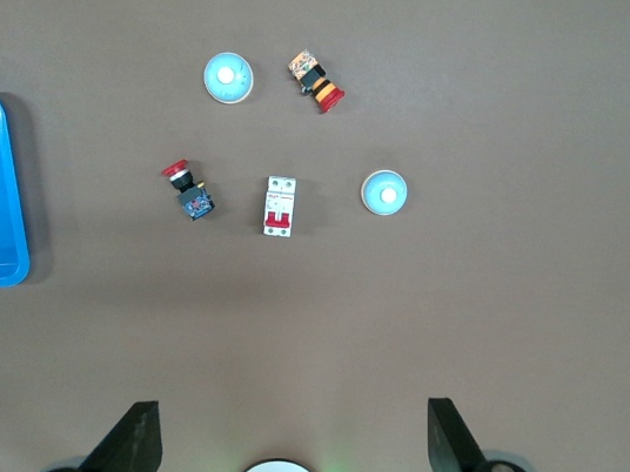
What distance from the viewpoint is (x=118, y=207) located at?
0.639 metres

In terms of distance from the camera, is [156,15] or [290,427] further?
[290,427]

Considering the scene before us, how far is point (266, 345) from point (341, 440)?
0.681 ft

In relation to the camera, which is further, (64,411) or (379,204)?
(64,411)

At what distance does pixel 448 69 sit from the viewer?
2.013 feet

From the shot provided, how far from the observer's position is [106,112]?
24.11 inches

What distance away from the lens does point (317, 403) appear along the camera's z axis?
2.350 ft

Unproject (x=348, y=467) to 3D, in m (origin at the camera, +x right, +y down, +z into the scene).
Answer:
(0.056, 0.385, 0.744)

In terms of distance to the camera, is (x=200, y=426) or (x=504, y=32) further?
(x=200, y=426)

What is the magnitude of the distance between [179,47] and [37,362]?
508 mm

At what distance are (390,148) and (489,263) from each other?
22.9cm

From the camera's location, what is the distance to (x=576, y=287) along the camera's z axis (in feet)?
2.251

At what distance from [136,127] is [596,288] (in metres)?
0.715

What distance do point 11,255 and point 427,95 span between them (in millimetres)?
625

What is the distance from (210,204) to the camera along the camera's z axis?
24.49 inches

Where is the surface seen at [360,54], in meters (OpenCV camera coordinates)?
(0.061, -0.242, 0.606)

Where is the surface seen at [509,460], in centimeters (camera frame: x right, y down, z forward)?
(32.9, 38.1, 75.1)

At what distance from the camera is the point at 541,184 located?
65.1 cm

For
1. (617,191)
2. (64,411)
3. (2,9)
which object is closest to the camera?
(2,9)

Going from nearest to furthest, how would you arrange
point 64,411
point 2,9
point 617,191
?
point 2,9 < point 617,191 < point 64,411

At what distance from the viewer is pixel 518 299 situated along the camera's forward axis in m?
0.688

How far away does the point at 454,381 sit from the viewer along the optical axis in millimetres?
715

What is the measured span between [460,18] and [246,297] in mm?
487
